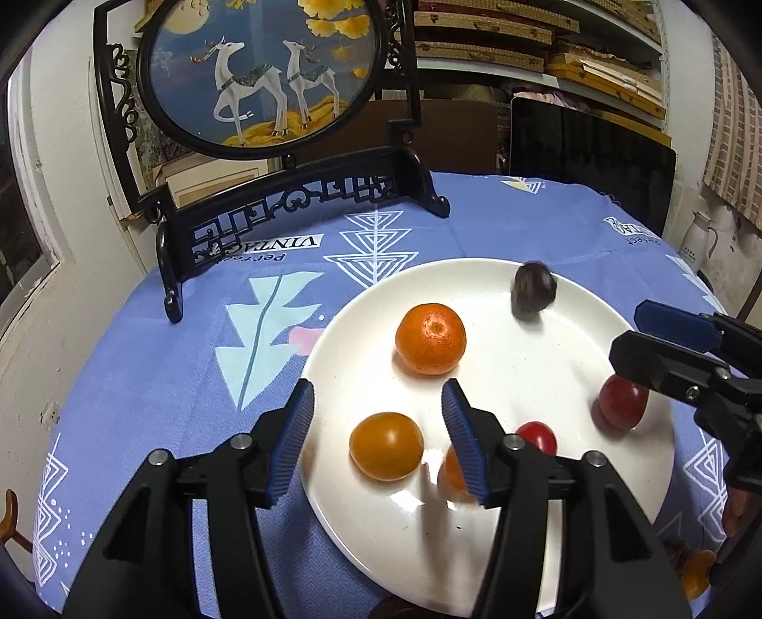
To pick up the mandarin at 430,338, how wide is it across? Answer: 1.8 inches
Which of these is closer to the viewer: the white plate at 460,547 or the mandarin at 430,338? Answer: the white plate
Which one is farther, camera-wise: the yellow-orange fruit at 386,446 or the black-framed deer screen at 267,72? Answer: the black-framed deer screen
